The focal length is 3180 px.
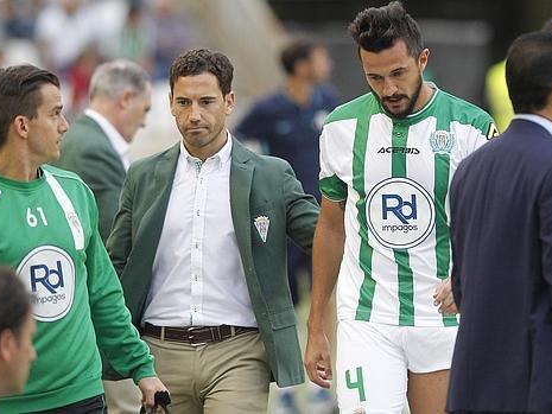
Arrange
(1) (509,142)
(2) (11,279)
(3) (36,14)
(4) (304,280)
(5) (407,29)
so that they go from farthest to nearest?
(3) (36,14), (4) (304,280), (5) (407,29), (1) (509,142), (2) (11,279)

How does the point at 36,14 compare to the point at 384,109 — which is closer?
the point at 384,109

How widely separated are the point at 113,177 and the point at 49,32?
24.2 m

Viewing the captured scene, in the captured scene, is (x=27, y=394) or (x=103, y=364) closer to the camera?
(x=27, y=394)

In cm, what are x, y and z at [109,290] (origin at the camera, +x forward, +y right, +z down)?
(1364, -71, 36)

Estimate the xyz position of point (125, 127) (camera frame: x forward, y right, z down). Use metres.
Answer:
(18.04, -0.85, -0.45)

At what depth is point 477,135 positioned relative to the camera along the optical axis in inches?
546

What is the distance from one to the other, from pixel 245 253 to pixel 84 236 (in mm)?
1470

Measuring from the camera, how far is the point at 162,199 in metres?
14.7

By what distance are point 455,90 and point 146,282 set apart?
3804cm

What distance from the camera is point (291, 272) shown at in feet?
79.4

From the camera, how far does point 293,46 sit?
82.3 ft

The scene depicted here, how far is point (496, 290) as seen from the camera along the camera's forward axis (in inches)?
452

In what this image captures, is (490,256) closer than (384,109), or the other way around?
(490,256)

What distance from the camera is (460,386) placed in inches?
463

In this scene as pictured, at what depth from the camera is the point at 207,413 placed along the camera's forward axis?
14511 millimetres

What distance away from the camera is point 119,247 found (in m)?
15.0

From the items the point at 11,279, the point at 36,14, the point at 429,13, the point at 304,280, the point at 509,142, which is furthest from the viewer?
the point at 429,13

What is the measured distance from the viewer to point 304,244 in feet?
49.1

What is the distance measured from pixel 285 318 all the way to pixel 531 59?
3393mm

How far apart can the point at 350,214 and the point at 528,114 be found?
268cm

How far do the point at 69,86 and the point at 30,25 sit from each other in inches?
92.2

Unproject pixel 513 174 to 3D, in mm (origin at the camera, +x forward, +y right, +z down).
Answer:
(11384, 850, -115)
